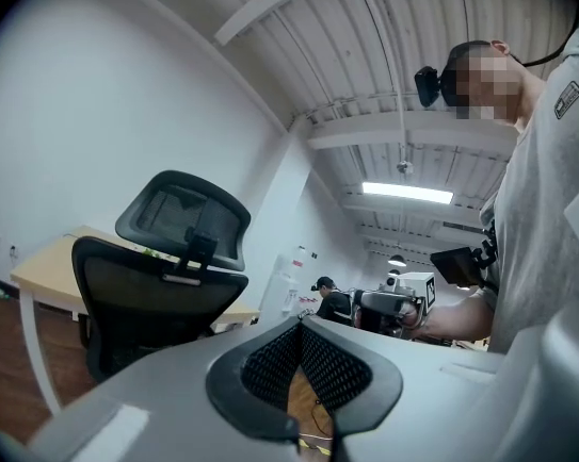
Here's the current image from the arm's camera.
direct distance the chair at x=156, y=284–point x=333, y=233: 3406 mm.
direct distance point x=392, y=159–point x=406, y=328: 2490 mm.
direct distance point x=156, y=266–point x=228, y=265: 174 mm.
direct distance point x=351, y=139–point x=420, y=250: 4236 mm.
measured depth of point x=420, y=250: 3918 mm.
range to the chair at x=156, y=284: 306 mm.
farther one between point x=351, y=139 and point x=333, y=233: Point x=333, y=233.
